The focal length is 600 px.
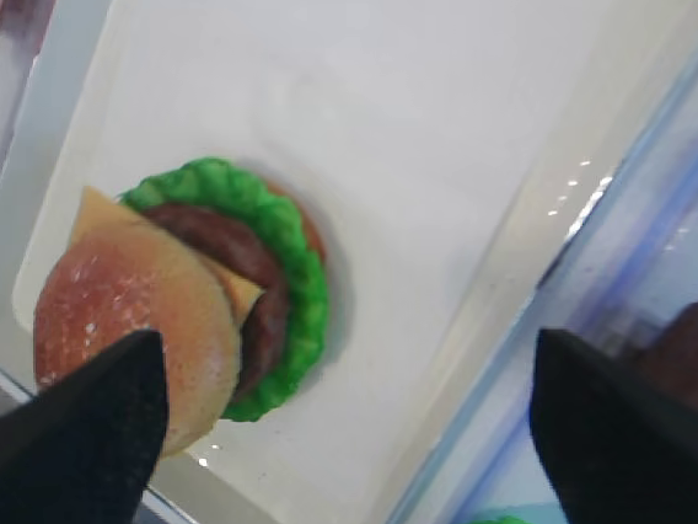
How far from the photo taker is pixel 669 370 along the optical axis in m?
0.196

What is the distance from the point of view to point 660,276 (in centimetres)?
23.2

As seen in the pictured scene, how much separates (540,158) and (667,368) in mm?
89

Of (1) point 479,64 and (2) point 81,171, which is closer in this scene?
(1) point 479,64

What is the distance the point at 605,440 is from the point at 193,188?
0.706 ft

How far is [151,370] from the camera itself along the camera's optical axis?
11.5 centimetres

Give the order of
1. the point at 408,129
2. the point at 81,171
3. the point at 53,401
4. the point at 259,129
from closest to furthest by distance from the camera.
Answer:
the point at 53,401, the point at 408,129, the point at 259,129, the point at 81,171

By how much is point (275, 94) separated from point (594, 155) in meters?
0.138

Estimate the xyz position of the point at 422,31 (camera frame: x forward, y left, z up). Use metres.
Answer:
(0.243, -0.030, 0.094)

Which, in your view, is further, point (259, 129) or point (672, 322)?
point (259, 129)

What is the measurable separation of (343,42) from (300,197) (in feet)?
0.231

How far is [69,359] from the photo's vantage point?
23.4 centimetres

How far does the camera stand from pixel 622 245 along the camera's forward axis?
0.768ft

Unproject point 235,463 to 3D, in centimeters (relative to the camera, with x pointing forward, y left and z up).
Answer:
(31.5, 5.9, -10.4)

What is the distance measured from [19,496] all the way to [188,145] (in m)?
0.238

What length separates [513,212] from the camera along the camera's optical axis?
244 millimetres

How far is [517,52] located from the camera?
232mm

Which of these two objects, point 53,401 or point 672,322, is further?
point 672,322

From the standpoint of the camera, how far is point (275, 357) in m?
0.250

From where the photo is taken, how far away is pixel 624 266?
0.772 feet

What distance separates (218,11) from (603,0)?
0.163 m

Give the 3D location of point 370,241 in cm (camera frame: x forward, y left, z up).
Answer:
(26.8, -1.0, 0.9)

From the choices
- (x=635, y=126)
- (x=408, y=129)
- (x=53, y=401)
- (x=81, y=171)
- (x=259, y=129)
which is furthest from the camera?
(x=81, y=171)
